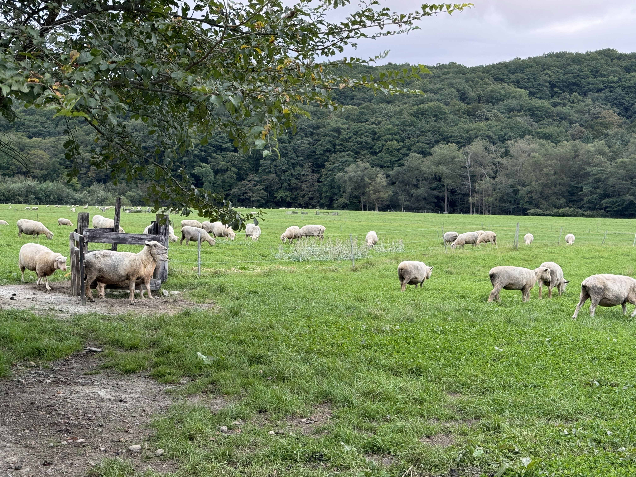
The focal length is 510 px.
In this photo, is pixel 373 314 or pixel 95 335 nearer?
pixel 95 335

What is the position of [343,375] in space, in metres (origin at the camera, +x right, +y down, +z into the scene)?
(0.37, 2.01, 7.48)

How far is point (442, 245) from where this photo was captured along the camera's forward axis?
104 feet

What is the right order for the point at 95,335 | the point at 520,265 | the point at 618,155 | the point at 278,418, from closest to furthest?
1. the point at 278,418
2. the point at 95,335
3. the point at 520,265
4. the point at 618,155

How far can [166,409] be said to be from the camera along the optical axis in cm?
642

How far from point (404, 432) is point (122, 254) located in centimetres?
930

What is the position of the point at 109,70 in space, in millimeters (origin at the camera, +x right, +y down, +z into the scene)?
(-2264, -1827, 5523)

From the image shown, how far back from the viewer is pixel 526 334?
394 inches

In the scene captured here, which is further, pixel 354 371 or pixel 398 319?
pixel 398 319

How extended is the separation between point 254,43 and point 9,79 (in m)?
2.81

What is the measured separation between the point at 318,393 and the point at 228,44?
15.5ft

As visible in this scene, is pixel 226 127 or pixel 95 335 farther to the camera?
pixel 95 335

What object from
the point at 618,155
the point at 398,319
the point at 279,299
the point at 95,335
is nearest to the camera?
the point at 95,335

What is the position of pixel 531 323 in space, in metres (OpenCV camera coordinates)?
(4.65, 1.85, 11.08)

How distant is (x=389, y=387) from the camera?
690 centimetres

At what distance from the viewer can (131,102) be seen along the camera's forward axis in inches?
306

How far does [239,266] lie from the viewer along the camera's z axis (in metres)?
20.9

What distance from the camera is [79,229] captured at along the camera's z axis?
13.1 meters

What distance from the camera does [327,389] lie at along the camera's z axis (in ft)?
22.6

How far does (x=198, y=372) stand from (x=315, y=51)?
5.00 meters

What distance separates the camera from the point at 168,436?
5531 millimetres

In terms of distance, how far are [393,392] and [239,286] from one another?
928 centimetres

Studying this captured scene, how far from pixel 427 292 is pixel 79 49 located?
12.1 metres
